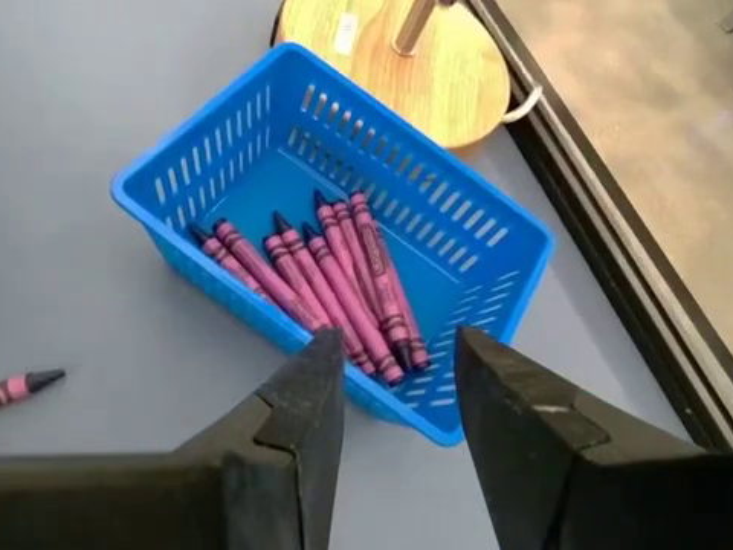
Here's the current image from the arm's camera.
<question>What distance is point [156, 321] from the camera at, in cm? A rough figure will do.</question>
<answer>Depth: 21 cm.</answer>
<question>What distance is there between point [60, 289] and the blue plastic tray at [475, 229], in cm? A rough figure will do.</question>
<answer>The distance is about 19 cm.</answer>
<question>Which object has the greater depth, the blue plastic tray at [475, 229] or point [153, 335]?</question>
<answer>It's the blue plastic tray at [475, 229].</answer>
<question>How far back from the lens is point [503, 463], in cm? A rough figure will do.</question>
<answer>That's 8 cm.</answer>
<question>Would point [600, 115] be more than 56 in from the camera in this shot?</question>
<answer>yes</answer>
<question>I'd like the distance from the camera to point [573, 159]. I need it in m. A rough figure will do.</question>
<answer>I'd say 0.31 m.</answer>
